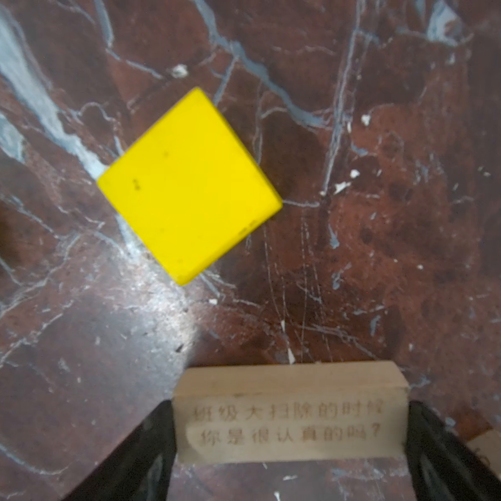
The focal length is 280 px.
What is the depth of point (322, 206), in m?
0.09
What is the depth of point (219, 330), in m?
0.10
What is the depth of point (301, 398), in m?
0.09
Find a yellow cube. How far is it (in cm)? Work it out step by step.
Location: (187, 186)
Edge pixels: (134, 231), (242, 144)
Size in pixels = sqrt((242 - 134)^2 + (231 - 144)^2) = 139 px
Physical size: about 3.0 cm
Distance = focal length * physical size / size in pixels = 280 * 3.0 / 139 = 6.0 cm
